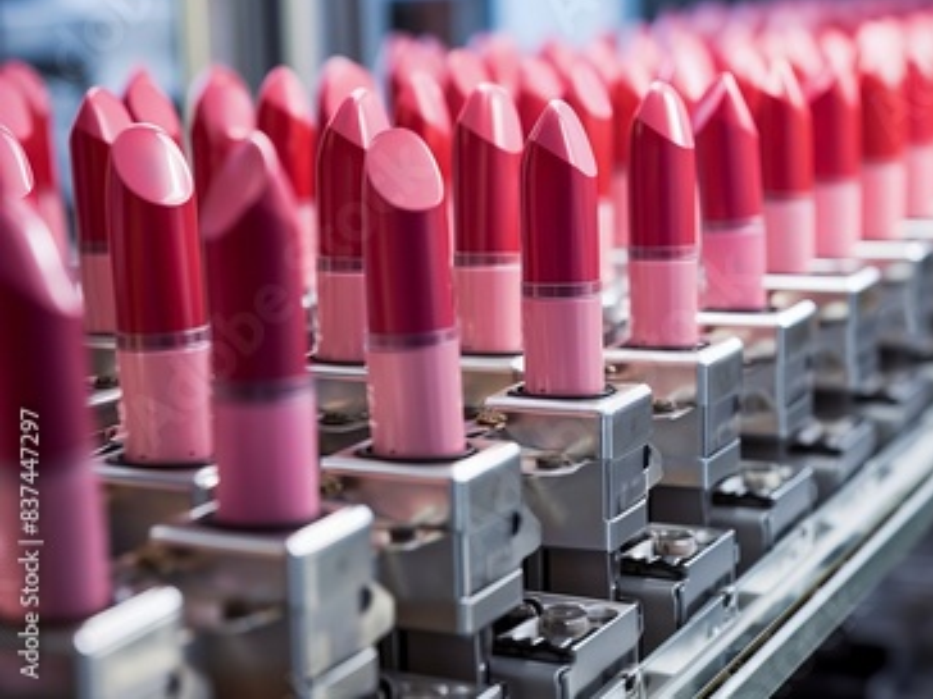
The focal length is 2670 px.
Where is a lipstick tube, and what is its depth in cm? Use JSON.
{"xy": [260, 346], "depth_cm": 32.4}
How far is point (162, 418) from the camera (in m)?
0.35
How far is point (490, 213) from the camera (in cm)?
39.6
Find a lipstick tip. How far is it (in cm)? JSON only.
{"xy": [403, 172], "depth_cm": 34.6}
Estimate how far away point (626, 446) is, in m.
0.38
